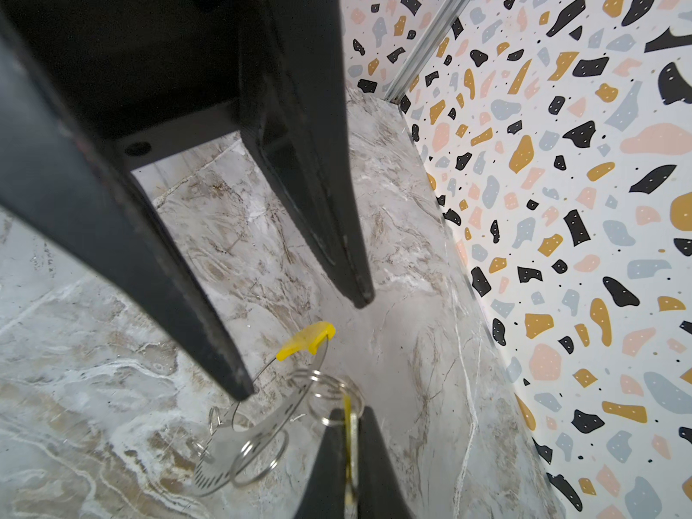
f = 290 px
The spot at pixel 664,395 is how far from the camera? 38.8 centimetres.
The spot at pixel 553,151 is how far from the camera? 49.9 centimetres.
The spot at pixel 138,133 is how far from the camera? 8.6 centimetres.
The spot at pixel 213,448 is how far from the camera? 28.0 centimetres.
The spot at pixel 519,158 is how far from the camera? 54.7 centimetres.
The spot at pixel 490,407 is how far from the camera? 47.8 centimetres.
